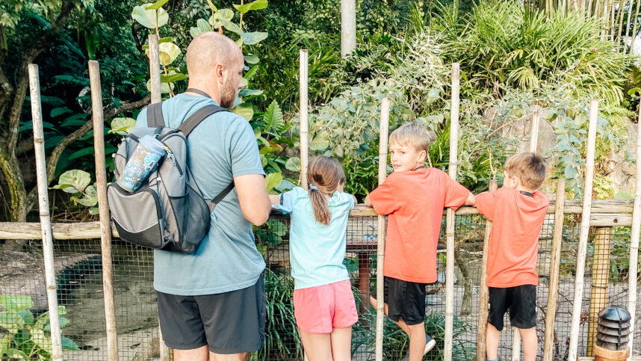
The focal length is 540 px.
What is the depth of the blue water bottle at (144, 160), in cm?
218.2
